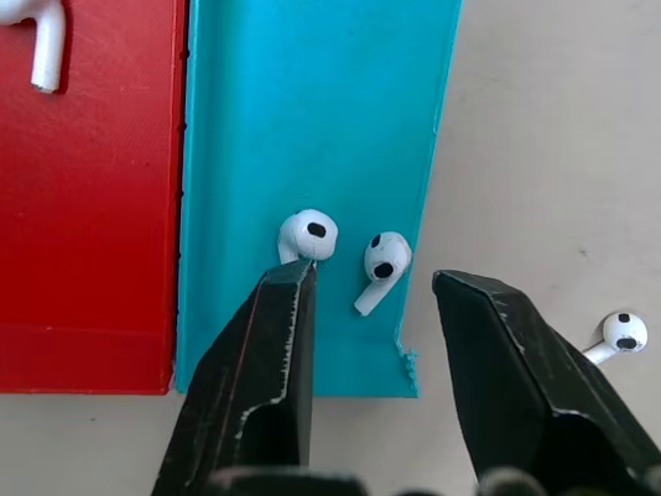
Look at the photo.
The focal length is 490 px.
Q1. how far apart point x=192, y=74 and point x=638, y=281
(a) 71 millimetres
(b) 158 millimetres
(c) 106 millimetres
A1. (b) 158 millimetres

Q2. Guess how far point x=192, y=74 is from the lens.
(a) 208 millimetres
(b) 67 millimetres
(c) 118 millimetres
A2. (c) 118 millimetres

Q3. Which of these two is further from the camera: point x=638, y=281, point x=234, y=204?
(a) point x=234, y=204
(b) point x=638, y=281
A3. (b) point x=638, y=281

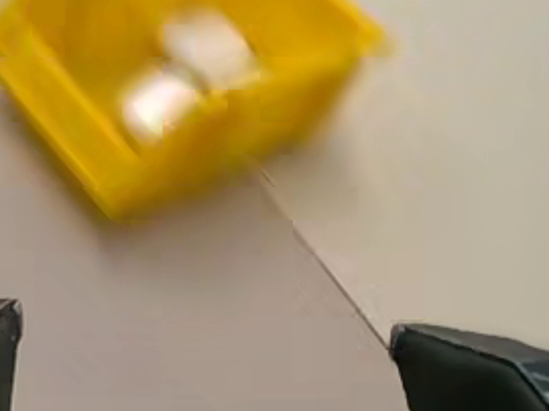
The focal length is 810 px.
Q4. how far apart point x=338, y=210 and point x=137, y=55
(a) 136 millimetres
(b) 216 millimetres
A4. (a) 136 millimetres

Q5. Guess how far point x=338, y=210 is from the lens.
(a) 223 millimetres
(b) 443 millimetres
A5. (b) 443 millimetres

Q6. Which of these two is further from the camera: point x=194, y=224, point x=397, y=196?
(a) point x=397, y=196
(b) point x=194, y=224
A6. (a) point x=397, y=196

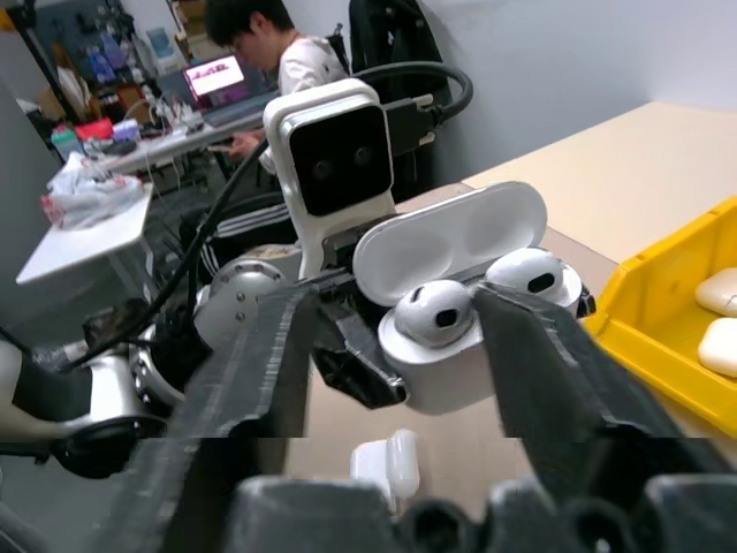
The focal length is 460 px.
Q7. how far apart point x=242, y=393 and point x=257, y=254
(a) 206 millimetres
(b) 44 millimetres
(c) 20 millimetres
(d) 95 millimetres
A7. (a) 206 millimetres

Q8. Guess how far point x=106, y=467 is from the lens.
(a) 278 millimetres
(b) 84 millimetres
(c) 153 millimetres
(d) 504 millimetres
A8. (a) 278 millimetres

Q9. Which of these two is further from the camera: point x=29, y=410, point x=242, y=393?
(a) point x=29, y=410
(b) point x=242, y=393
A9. (a) point x=29, y=410

